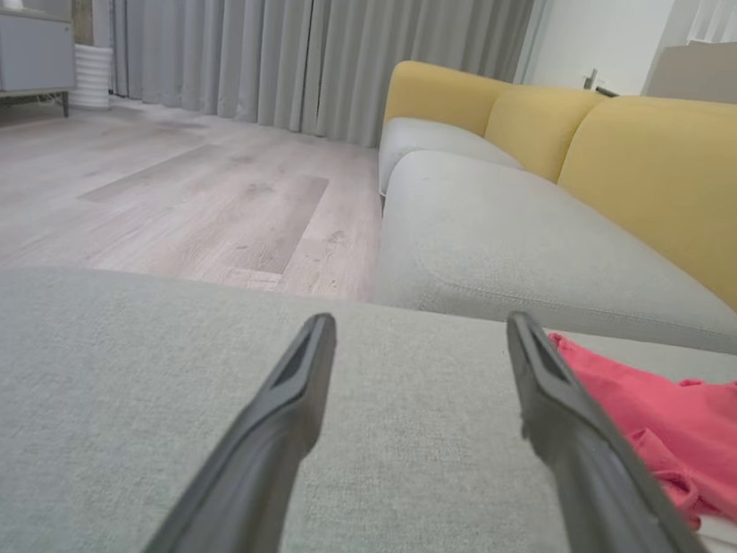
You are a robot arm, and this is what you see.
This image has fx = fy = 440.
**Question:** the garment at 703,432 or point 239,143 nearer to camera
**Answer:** The garment at 703,432.

